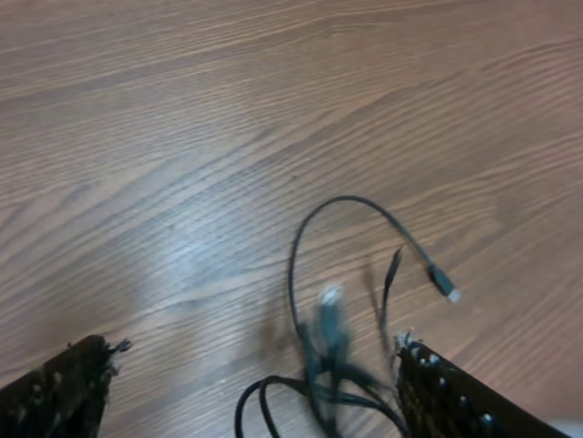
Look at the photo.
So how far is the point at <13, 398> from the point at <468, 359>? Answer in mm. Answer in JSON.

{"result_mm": 455}

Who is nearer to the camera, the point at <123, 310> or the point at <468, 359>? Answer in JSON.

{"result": "point at <123, 310>"}

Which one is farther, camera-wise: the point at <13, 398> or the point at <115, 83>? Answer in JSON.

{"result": "point at <115, 83>"}

